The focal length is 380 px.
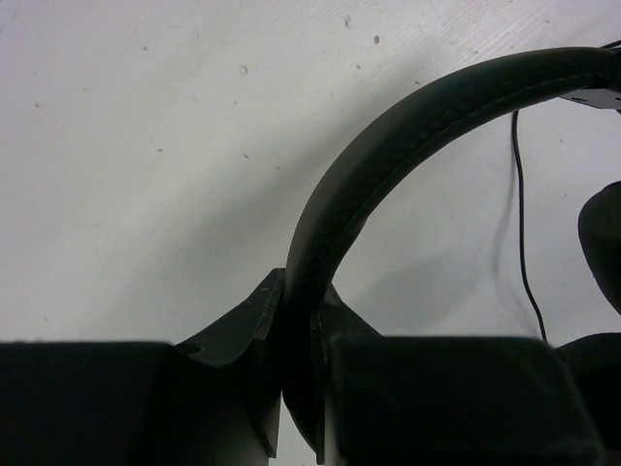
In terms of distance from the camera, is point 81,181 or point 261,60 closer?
point 261,60

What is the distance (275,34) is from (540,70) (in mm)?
256

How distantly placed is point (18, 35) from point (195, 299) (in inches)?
10.26

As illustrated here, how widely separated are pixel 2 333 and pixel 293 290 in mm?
406

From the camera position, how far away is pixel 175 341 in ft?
1.200

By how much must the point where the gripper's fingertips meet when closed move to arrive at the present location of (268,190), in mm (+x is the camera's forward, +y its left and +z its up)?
(179, 33, 57)

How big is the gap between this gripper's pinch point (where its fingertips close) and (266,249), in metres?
0.195

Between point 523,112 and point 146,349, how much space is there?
1.150 feet

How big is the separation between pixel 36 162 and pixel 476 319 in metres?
0.420

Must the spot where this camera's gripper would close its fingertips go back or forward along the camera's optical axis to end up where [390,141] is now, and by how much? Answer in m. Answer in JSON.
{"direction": "back", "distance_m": 0.055}

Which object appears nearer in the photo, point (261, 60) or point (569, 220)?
point (261, 60)

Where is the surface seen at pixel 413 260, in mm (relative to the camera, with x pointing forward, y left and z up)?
(340, -90, -20)

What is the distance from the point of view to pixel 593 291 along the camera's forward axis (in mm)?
342

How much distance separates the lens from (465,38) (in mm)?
296

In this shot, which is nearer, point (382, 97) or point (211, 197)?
point (382, 97)

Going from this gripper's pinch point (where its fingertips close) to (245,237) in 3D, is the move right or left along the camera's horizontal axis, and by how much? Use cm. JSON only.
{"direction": "left", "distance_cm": 5.5}

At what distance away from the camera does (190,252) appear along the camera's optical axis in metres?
0.344

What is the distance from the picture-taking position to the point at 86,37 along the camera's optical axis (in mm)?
303

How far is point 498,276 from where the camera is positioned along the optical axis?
13.42 inches

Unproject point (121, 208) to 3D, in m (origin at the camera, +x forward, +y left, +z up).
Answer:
(0.335, 0.170, 0.027)

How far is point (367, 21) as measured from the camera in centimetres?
29.5

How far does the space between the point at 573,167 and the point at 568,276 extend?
0.319 feet

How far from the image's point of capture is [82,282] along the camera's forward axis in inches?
13.92

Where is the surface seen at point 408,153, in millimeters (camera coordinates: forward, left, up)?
(93, -24, 21)

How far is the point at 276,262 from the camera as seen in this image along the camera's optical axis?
0.344 metres
